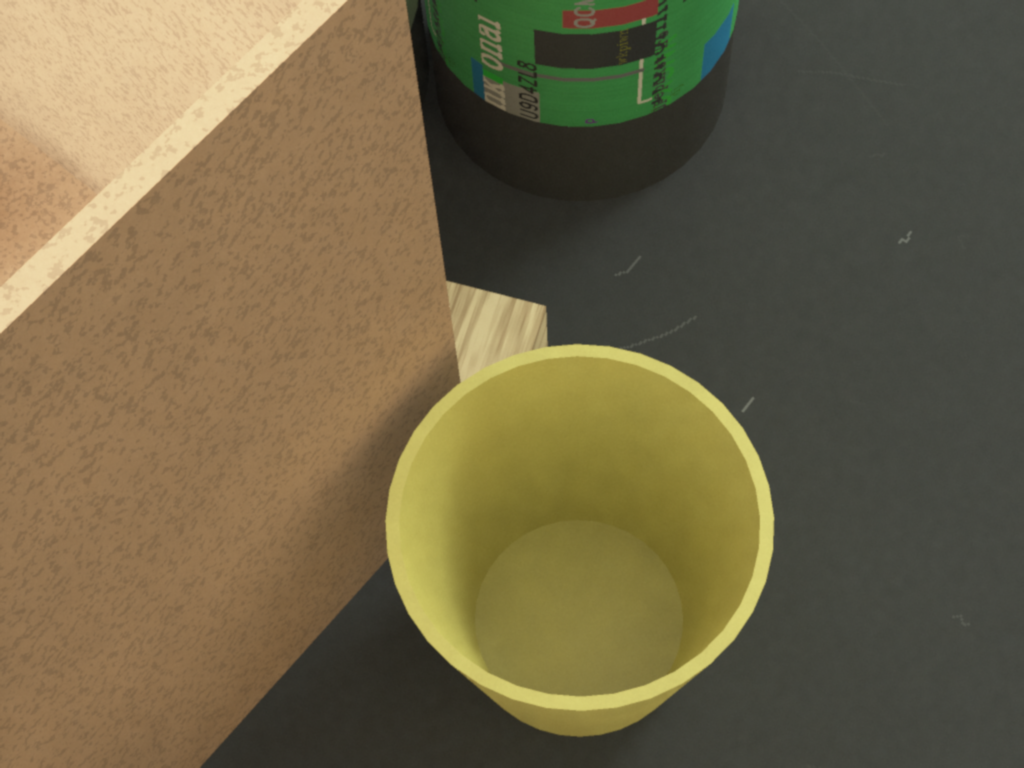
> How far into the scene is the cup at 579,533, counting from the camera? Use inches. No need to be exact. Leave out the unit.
18
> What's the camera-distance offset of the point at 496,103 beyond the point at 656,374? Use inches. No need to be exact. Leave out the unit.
3
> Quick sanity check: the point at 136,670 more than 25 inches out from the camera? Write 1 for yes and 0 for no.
0
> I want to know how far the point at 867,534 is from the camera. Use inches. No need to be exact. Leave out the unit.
18
